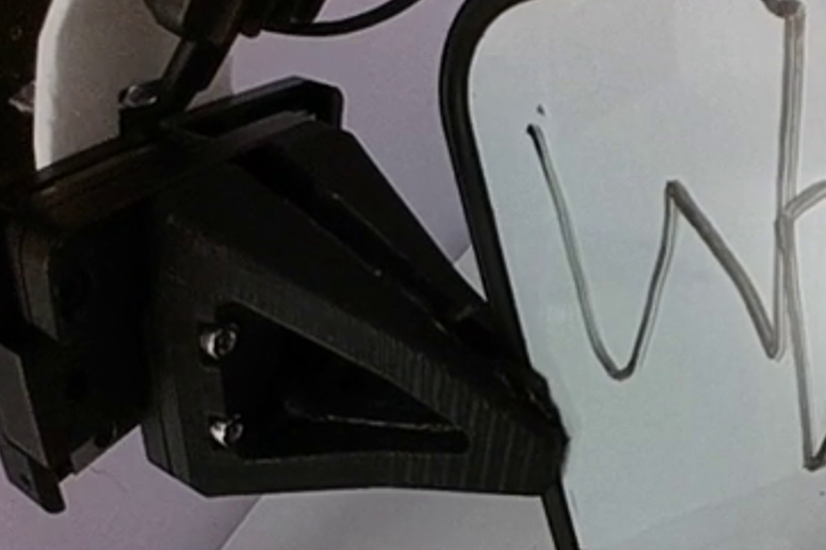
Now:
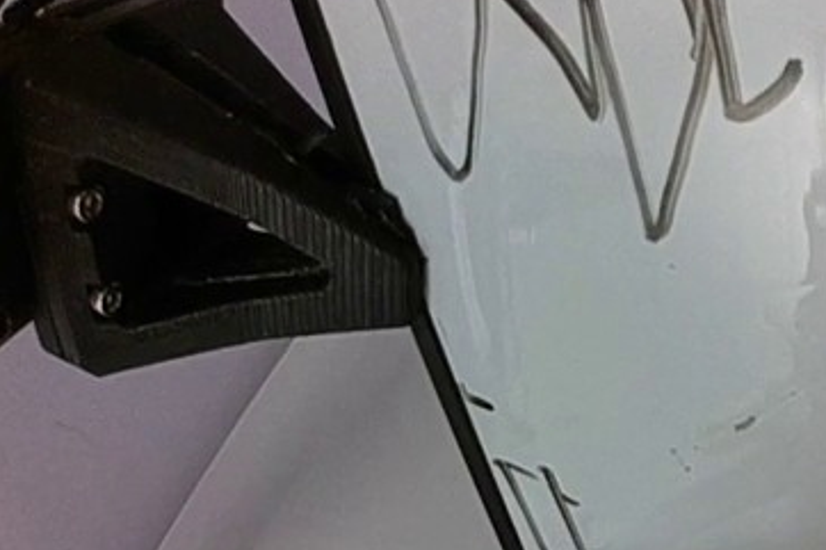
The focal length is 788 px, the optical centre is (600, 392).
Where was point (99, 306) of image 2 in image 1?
[220, 437]
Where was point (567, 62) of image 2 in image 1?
[752, 301]
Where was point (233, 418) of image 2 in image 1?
hidden
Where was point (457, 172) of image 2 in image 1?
[618, 371]
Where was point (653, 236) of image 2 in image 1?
[811, 466]
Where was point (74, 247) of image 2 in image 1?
[200, 379]
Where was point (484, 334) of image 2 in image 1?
[620, 515]
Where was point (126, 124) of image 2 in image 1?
[273, 273]
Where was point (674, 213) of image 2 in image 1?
out of view
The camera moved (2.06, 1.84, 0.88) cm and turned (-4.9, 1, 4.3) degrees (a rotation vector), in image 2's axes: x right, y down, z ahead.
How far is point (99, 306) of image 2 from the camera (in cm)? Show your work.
In image 1: (220, 437)
Lens distortion: too large to triangulate
Depth by eye ≈ 12.9 cm
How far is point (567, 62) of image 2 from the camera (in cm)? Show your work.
In image 1: (752, 301)
Lens distortion: too large to triangulate
Depth by eye ≈ 8.8 cm
